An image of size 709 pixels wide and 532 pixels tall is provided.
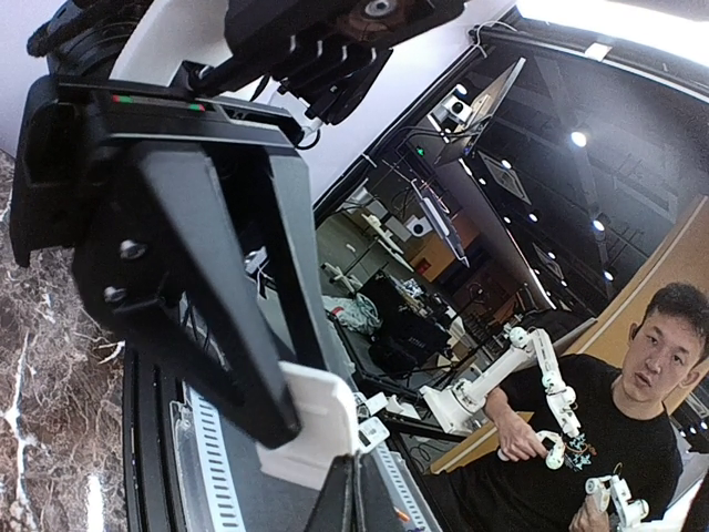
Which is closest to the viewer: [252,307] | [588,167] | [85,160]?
[85,160]

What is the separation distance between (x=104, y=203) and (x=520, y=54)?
2.481 ft

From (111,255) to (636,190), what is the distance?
437.3cm

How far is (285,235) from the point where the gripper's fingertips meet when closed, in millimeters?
67

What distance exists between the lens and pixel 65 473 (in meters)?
0.22

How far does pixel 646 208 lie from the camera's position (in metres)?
3.14

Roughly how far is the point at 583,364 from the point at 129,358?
992mm

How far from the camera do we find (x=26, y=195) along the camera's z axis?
72 mm

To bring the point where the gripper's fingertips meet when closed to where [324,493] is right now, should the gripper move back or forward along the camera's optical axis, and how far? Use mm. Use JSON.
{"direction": "back", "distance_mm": 21}

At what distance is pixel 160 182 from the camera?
0.263 feet

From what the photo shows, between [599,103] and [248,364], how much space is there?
372.8 cm

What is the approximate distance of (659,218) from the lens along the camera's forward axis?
9.999ft

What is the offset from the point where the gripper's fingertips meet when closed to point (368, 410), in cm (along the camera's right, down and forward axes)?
(3.8, 19.9, 54.9)

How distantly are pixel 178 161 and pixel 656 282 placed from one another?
8.254 feet

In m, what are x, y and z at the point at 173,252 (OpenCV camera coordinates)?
(-0.042, -0.004, 0.086)

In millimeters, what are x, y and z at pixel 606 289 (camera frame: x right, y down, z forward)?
(3893, 333, 4742)

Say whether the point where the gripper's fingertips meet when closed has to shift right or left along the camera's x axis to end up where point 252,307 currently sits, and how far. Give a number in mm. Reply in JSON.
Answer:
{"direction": "left", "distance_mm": 26}

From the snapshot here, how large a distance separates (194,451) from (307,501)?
161 millimetres

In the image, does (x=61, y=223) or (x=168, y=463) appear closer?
(x=61, y=223)

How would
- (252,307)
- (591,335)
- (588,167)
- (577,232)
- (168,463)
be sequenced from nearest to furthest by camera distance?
(252,307) < (168,463) < (591,335) < (588,167) < (577,232)

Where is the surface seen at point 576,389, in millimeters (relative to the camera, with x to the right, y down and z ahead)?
(582, 307, 802)

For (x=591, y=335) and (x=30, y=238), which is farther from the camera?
(x=591, y=335)

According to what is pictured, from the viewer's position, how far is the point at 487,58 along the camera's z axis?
27.34 inches

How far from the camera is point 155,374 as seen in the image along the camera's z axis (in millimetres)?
407

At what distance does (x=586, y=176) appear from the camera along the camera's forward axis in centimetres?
362.4

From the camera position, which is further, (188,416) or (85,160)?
(188,416)

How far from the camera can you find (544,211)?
5.00m
